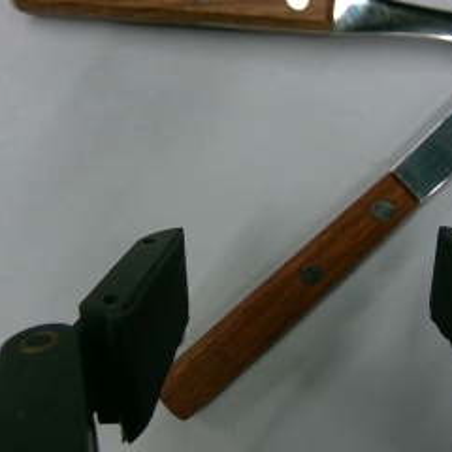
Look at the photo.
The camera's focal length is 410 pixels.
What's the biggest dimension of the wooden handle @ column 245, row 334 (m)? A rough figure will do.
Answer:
Around 0.10 metres.
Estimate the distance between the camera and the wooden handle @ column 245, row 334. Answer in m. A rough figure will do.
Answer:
Around 0.13 metres.
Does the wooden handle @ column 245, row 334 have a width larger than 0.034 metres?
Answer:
No.
